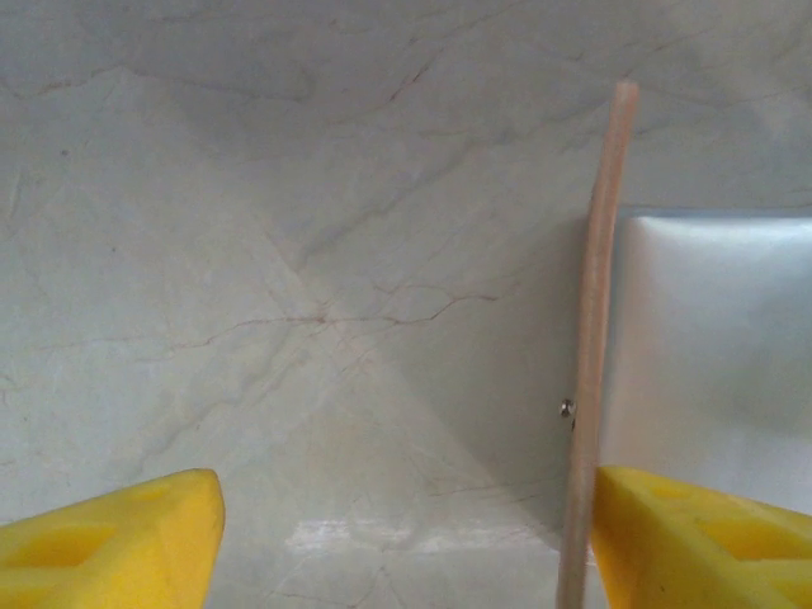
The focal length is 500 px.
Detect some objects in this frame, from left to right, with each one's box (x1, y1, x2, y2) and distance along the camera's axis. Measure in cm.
- thin wooden board: [557, 81, 638, 609], 14.3 cm
- silver metal box: [600, 209, 812, 513], 14.2 cm

